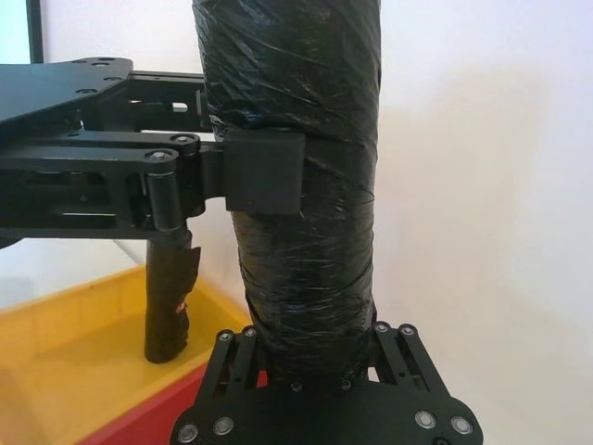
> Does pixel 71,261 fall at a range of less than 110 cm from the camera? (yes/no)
Yes.
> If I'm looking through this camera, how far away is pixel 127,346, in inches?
I'd estimate 17.1 in.
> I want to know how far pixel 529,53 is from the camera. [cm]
It's 22.9 cm away.
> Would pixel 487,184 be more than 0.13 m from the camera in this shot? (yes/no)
Yes.
